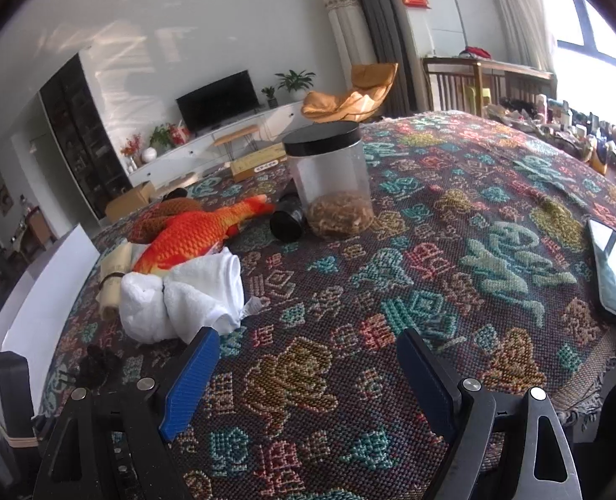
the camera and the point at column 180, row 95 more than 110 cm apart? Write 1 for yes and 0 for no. 1
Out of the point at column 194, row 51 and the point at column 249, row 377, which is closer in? point at column 249, row 377
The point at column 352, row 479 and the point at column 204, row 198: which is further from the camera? point at column 204, row 198
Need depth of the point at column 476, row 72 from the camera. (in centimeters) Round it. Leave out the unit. 134
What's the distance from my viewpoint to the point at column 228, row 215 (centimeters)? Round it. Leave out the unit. 34
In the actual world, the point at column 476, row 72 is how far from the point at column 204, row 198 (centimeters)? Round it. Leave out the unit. 215
